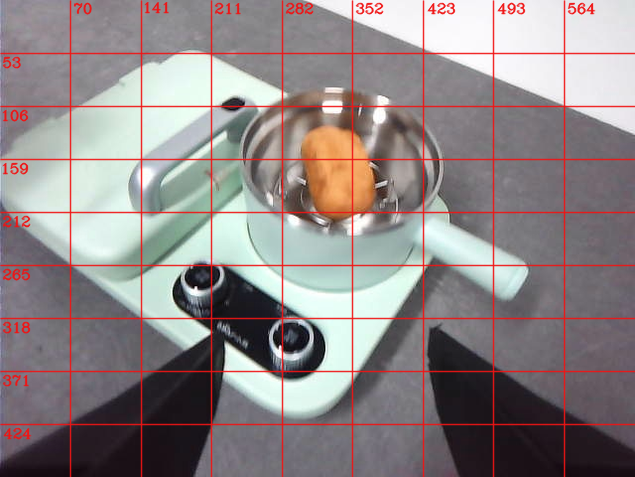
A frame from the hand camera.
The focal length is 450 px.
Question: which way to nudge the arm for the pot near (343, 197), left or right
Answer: Right

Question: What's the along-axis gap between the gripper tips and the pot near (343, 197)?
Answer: Around 218 mm

